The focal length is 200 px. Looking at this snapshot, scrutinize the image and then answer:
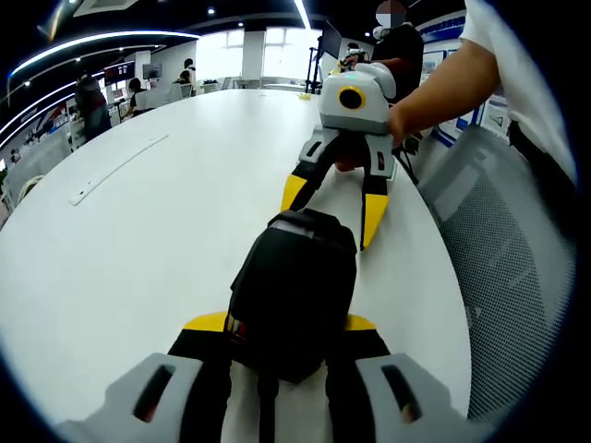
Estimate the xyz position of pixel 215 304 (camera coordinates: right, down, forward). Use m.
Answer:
(-0.054, 0.057, 0.130)

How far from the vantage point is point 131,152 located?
31.8 cm

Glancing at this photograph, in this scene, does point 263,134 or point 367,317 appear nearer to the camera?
point 367,317

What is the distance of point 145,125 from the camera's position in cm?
50.9

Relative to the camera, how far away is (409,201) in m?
0.27

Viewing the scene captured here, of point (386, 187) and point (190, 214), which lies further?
point (190, 214)

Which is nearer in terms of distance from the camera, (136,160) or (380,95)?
(380,95)

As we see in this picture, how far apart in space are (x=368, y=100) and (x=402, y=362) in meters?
0.20

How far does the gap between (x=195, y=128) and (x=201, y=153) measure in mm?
198

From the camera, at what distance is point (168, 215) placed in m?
0.19

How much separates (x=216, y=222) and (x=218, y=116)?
0.52 meters

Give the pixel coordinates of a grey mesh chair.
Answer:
(504, 249)

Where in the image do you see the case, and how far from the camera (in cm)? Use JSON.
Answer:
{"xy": [295, 293], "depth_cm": 6.3}

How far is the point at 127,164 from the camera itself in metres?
0.28

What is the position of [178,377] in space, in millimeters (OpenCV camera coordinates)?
(-37, 50, 43)

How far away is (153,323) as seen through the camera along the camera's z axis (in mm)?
107

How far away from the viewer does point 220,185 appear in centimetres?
23.9

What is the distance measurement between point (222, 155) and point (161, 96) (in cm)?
173.4

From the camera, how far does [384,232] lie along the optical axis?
8.21 inches
